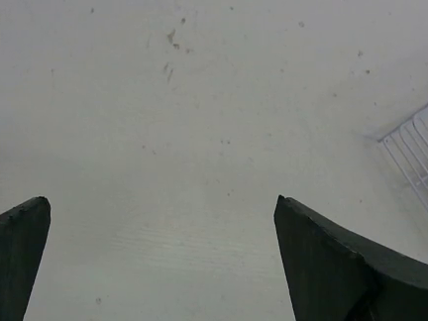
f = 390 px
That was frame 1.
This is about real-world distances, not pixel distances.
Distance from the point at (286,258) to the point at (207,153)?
approximately 28.1 cm
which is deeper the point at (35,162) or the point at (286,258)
the point at (35,162)
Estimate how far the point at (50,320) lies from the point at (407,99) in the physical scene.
approximately 50.2 cm
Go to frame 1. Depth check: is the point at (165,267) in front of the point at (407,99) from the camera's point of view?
yes
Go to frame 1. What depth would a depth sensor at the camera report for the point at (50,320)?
approximately 31.9 cm
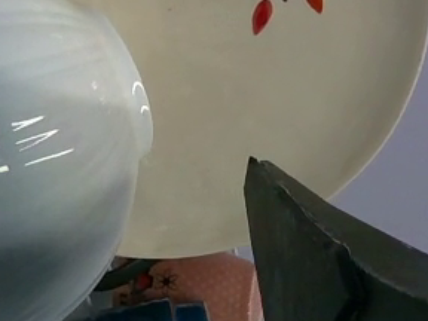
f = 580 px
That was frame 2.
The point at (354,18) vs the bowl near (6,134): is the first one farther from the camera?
yes
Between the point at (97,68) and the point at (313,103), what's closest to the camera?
the point at (97,68)
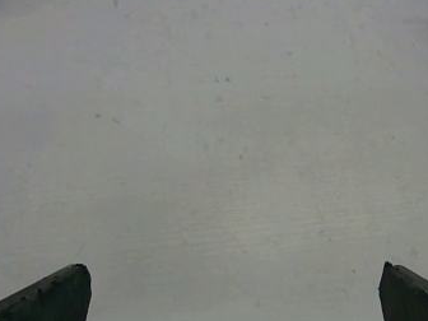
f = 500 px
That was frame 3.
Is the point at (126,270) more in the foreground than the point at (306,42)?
yes
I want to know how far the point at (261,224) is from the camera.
approximately 34.2 cm
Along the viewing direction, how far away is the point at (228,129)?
approximately 35.8 cm
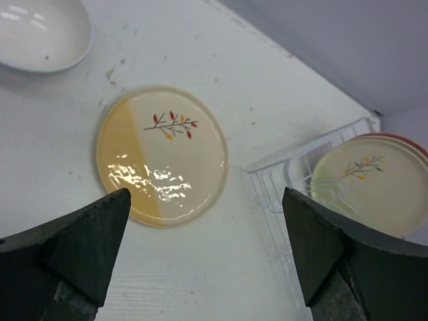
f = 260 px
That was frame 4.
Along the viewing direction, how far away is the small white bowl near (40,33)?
approximately 31.2 cm
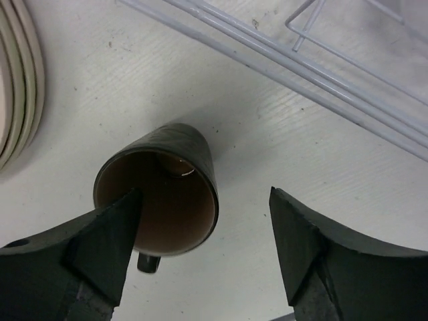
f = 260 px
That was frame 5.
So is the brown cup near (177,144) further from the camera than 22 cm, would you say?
no
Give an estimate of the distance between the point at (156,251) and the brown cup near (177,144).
approximately 6.5 cm
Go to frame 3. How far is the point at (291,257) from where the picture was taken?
approximately 33.8 cm
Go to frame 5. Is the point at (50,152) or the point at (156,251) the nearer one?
the point at (156,251)
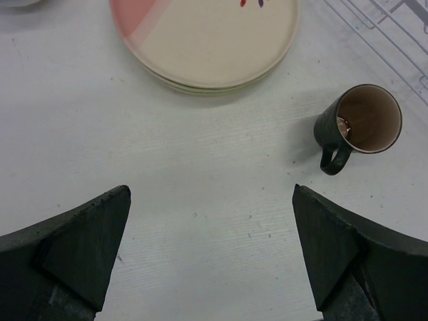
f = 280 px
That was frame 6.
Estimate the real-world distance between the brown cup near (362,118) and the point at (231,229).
approximately 19.8 cm
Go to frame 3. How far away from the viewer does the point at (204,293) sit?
approximately 32.6 cm
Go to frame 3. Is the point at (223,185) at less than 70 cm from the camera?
yes
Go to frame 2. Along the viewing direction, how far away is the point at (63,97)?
approximately 12.2 cm
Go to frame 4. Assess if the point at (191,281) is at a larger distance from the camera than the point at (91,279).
yes
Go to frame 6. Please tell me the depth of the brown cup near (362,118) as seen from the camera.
approximately 30.9 cm
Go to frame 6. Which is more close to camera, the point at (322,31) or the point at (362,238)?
the point at (362,238)
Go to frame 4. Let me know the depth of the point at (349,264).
approximately 7.4 cm
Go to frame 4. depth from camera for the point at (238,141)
approximately 47.3 cm
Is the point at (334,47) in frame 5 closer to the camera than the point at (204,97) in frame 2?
yes
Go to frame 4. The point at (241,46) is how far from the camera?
approximately 51.0 cm
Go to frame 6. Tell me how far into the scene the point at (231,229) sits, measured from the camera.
approximately 32.4 cm
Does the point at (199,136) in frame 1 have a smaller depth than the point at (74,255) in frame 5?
no
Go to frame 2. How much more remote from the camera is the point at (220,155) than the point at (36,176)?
approximately 11.5 cm
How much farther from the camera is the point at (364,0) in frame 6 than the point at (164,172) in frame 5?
14.7 cm
